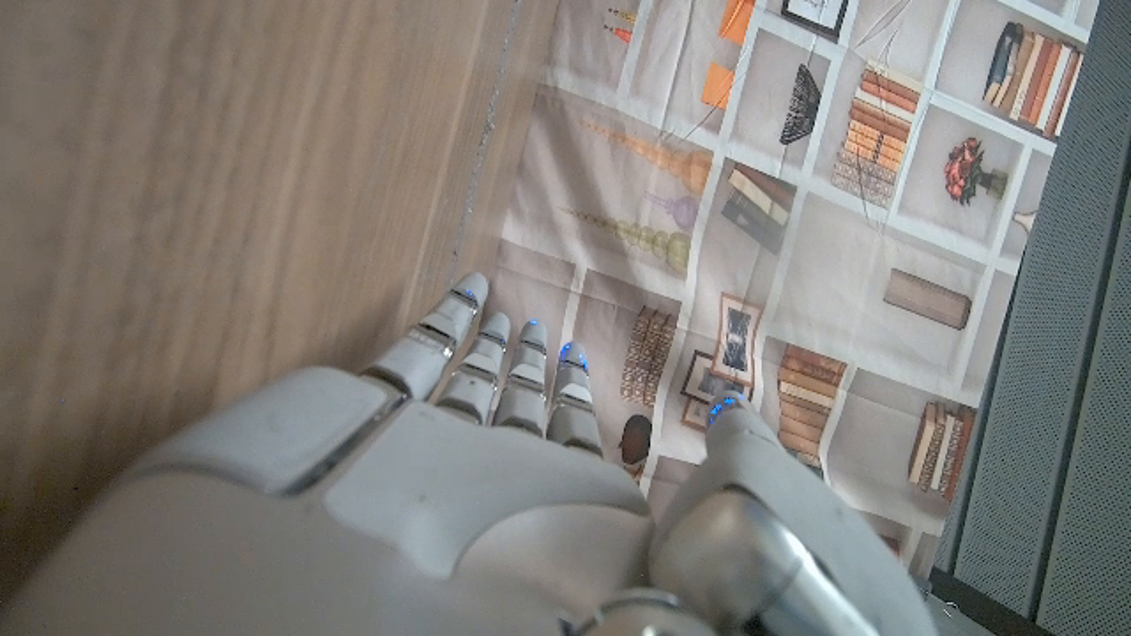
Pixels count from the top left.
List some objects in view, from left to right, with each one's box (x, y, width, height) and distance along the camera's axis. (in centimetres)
wooden panel: [0, 0, 557, 597]; 7.5 cm
bookshelf print fabric curtain: [491, 0, 560, 539]; 58.6 cm

